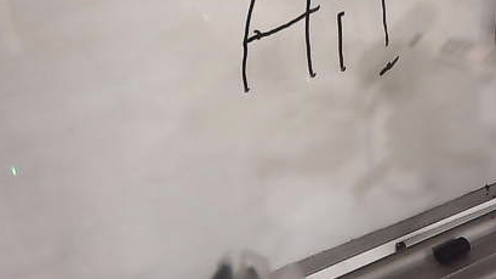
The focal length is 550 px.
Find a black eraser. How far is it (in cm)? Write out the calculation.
Pixel: (450, 251)
Opposite edges: (435, 258), (470, 243)
Size in pixels = sqrt((470 - 435)^2 + (258 - 243)^2) = 38 px
Real size: about 3.8 cm
Depth = focal length * real size / size in pixels = 550 * 3.8 / 38 = 55.0 cm
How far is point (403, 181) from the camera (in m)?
0.497
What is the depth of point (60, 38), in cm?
32.2
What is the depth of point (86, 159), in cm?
35.7
